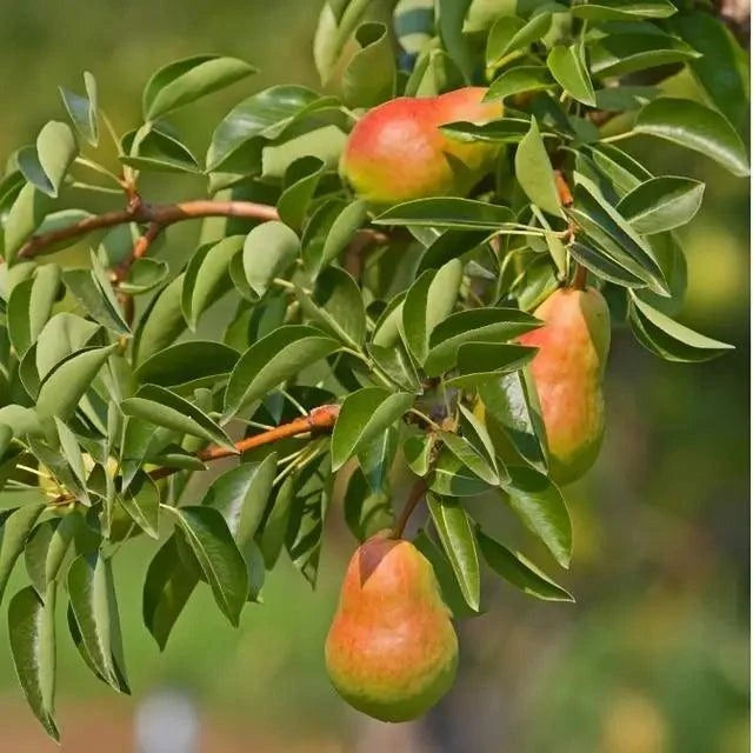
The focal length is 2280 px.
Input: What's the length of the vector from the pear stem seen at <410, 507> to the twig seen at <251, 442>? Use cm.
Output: Around 8.5 centimetres
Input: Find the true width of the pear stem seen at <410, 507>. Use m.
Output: Around 0.005 metres
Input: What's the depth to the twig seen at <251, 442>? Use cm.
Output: Around 109.1 centimetres
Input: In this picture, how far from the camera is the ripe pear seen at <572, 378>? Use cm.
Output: Around 110.3 centimetres
